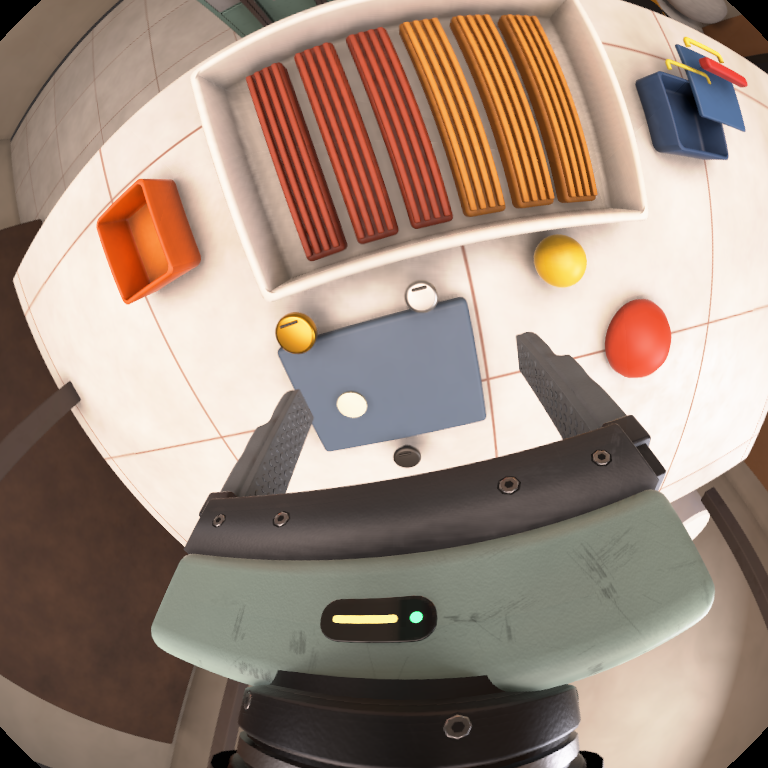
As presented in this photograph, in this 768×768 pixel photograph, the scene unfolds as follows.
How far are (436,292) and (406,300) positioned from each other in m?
0.03

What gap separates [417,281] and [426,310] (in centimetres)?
2.9

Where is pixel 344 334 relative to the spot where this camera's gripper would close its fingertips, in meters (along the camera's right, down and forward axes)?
(-0.054, -0.050, 0.174)

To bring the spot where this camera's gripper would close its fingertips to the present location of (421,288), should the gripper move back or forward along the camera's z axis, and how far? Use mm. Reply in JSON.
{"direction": "forward", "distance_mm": 118}

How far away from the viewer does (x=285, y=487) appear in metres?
0.12

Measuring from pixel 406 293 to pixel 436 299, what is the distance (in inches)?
1.12

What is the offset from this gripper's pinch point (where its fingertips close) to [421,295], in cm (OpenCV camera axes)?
(2.3, -7.9, 12.4)

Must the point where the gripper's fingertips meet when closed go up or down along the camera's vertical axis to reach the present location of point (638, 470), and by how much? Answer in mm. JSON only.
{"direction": "down", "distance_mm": 19}

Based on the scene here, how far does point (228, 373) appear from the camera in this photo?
37.9 cm

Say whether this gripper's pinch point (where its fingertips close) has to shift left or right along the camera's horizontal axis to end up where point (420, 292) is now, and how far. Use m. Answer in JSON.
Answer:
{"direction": "right", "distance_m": 0.022}

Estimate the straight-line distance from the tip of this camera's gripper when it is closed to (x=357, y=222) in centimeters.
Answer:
17.4

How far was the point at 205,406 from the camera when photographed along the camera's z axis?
0.41m

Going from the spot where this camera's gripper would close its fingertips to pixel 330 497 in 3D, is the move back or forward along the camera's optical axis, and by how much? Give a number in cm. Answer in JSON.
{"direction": "back", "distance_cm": 8.5}

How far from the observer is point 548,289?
0.991 ft

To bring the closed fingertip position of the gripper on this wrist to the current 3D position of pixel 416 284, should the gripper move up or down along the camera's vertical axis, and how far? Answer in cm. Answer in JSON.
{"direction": "up", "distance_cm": 8.8}

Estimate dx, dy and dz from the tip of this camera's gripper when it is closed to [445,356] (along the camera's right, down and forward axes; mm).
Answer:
(55, -28, 180)

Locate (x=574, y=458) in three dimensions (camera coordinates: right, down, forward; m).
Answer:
(0.039, 0.015, 0.054)

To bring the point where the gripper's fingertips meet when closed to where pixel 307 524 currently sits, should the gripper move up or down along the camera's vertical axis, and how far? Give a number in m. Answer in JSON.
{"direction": "down", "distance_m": 0.033}

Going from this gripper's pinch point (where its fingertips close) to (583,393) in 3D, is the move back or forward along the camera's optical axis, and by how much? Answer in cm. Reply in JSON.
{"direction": "back", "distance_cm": 6.6}

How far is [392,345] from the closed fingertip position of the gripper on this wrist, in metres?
0.18
